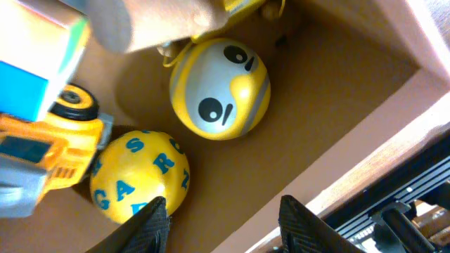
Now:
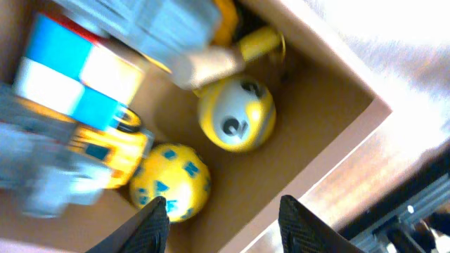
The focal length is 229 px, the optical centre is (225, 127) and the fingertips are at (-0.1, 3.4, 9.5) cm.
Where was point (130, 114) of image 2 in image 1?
[78, 92]
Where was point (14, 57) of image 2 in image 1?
out of view
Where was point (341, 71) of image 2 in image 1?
[366, 27]
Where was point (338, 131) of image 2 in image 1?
[359, 117]
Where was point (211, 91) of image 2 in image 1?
[186, 59]
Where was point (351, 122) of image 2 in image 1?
[379, 105]
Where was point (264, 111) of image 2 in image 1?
[254, 88]
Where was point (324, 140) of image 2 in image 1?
[337, 129]
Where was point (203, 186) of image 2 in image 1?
[179, 182]
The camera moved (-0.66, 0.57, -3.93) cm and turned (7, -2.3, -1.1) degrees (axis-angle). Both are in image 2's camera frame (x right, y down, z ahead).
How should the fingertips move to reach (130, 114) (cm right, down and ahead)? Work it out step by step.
Same point in image 1: (78, 92)
Lens distortion: small
With the camera's turn undone = (78, 92) rotated by (-7, 2.3, 1.1) degrees = (93, 118)
Disparity in x = 93 - 130 = -37 px
Pixels from centre = 93 - 225 = -132 px
Depth = (focal length × move right - pixels from centre × move ahead) / disparity = (229 × (-0.66) - (-132) × (-3.93)) / (-37) = (-151.14 - 518.76) / (-37) = -669.9 / (-37) = 18.1 cm
Right of the camera = (x - centre x) × depth / focal length = (130 - 225) × 18.1 / 229 = -7.5 cm
Down from the camera = (y - centre y) × depth / focal length = (114 - 127) × 18.1 / 229 = -1.0 cm
From the fingertips = (right, down, depth) - fingertips = (-7.5, -1.0, 18.1) - (-0.1, 3.4, 9.5) = (-7.4, -4.4, 8.6) cm
Is that point where the fingertips would close? no
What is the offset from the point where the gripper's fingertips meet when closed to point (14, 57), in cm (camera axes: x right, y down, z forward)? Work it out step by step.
Same point in image 1: out of view, so can't triangulate
Depth ≈ 16.3 cm
Right of the camera ≈ -15.2 cm
Down from the camera ≈ -5.0 cm
From the fingertips = (right, down, depth) - fingertips = (-15.2, -5.0, 16.3) - (-0.1, 3.4, 9.5) = (-15.1, -8.4, 6.8) cm
Is that point where the fingertips would close? no
